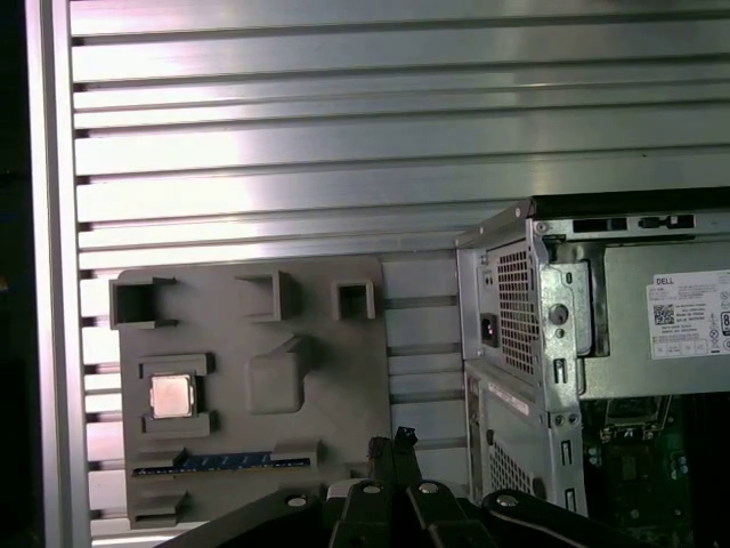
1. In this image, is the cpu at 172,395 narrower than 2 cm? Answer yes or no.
No.
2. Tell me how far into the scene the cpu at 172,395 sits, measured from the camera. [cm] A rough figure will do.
36
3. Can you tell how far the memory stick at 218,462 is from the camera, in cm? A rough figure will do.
35
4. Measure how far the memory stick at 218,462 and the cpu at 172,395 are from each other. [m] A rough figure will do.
0.06
